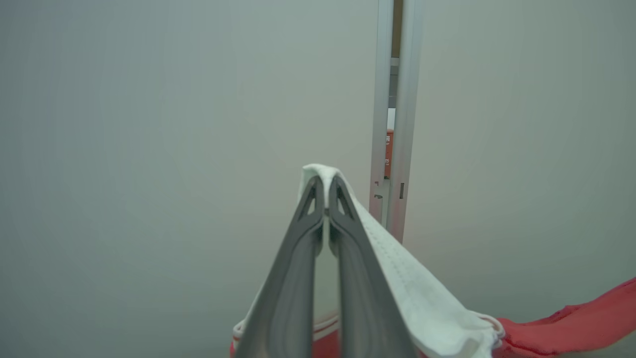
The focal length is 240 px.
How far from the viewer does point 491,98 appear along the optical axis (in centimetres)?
49.2

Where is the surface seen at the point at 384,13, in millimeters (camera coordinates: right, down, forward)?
(126, -292, 446)

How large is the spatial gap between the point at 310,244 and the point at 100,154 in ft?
1.827

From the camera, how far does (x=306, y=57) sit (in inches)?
17.71

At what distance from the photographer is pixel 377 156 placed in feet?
1.639

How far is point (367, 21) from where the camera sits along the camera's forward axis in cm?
44.7

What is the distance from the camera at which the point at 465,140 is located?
1.650 feet

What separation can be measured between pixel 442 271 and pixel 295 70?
54.9 cm

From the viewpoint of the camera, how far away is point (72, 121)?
42.9 cm

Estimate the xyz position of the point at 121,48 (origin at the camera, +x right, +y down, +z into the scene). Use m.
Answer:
(-0.347, -0.216, 0.416)

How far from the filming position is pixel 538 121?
513mm

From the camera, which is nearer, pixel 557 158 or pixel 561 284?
pixel 557 158

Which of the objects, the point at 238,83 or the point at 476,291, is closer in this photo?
the point at 238,83

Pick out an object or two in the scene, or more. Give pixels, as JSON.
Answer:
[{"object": "garment", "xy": [408, 278]}]

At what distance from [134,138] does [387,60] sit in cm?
50.5

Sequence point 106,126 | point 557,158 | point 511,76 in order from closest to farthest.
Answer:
point 106,126 < point 511,76 < point 557,158

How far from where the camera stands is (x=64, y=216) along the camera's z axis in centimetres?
45.9

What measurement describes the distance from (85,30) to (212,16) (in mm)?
225
